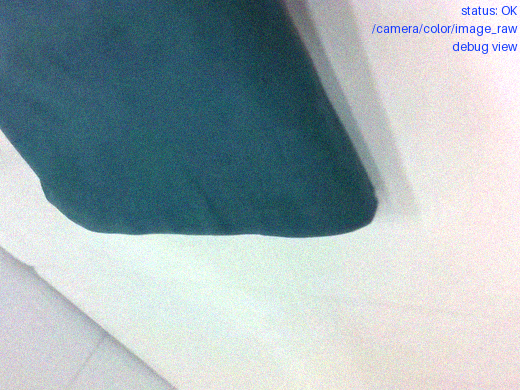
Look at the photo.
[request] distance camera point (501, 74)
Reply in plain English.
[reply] Point (501, 74) sits about 198 mm away.
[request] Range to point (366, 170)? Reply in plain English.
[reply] Approximately 275 mm.
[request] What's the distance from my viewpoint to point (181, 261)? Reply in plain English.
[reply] Depth: 503 mm.
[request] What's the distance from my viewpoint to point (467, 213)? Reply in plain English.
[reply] Roughly 265 mm.
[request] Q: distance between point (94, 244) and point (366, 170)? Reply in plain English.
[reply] Around 410 mm.
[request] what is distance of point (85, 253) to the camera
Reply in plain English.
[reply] Close to 629 mm.
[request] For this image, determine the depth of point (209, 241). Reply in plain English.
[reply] 435 mm or so.
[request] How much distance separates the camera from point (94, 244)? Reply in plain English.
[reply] I'd say 585 mm.
